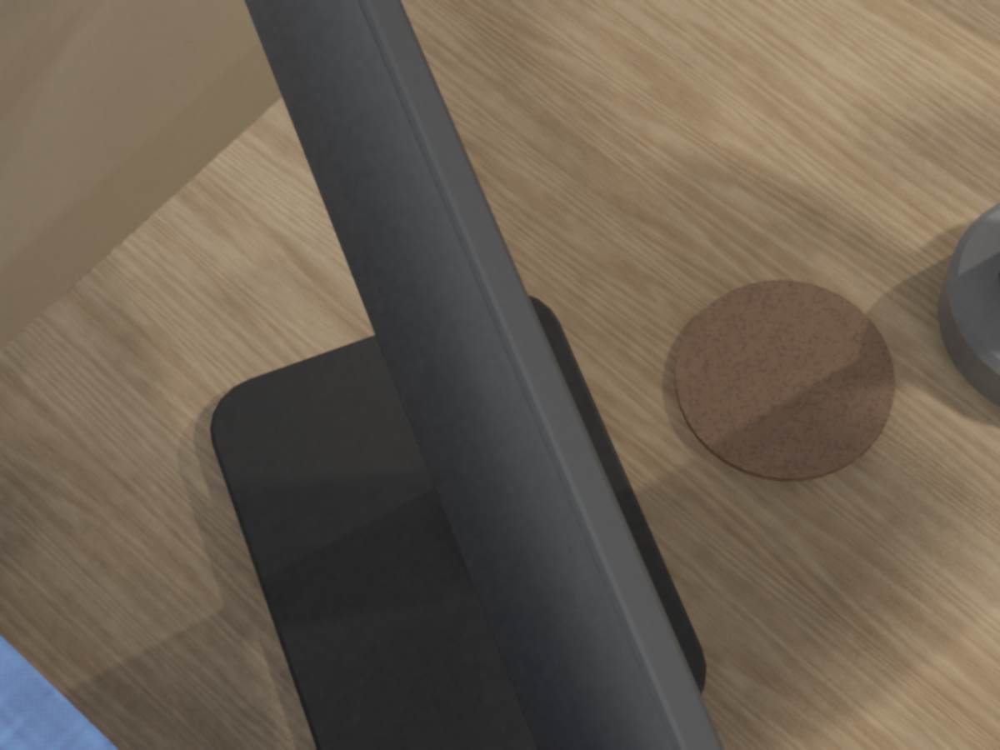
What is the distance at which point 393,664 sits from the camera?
86.9 cm

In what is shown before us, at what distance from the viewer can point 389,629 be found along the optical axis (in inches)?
34.46

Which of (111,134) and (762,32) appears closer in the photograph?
(762,32)

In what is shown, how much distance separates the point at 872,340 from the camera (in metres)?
0.93

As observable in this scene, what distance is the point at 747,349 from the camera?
3.059ft

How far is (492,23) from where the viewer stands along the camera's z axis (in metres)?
1.02

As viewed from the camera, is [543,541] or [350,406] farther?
[350,406]

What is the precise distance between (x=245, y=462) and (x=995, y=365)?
33.9cm

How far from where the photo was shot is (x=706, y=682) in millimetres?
871

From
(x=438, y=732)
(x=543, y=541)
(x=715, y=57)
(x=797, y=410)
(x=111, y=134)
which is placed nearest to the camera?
(x=543, y=541)

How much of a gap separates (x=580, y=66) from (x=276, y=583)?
307 millimetres

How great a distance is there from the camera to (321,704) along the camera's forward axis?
0.86m

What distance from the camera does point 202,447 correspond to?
926 mm

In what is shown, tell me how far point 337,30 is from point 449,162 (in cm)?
11.5

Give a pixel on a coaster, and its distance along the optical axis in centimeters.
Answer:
(784,380), 92.5 centimeters

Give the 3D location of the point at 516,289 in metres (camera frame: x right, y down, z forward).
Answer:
(0.004, -0.019, 0.444)

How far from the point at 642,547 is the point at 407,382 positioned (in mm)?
184

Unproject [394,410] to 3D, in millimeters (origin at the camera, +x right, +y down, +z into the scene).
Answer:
(-48, 16, 919)
